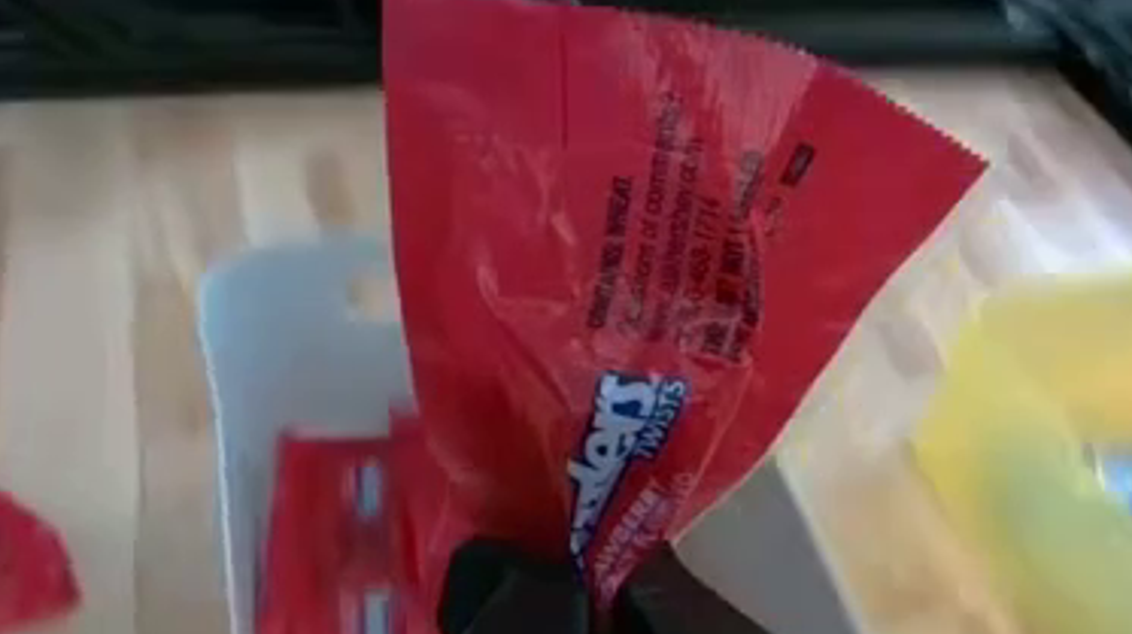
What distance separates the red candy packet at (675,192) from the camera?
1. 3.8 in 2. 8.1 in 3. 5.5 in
1.

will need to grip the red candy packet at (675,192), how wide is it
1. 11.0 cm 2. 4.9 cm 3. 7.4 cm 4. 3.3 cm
2.

